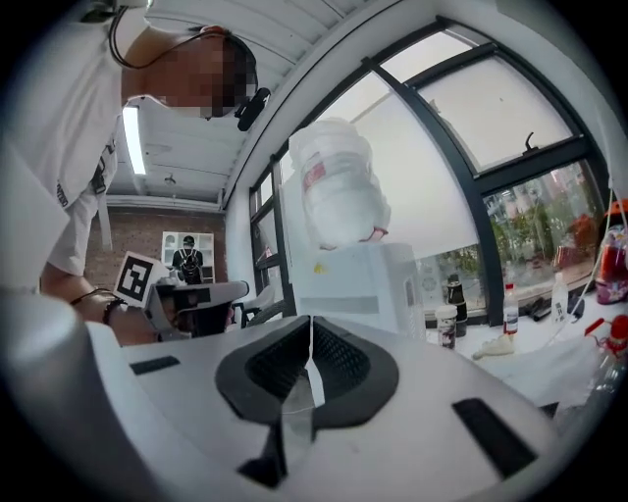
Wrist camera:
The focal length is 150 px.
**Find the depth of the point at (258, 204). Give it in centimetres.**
I'd say 254.1 centimetres.

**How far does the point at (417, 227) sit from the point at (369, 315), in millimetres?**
About 698 millimetres apart.

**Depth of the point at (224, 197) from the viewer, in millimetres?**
Its depth is about 2872 millimetres.

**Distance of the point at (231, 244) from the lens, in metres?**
2.671 metres, roughly.

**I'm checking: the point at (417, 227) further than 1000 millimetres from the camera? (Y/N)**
N

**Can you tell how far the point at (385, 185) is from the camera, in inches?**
About 33.9 inches.

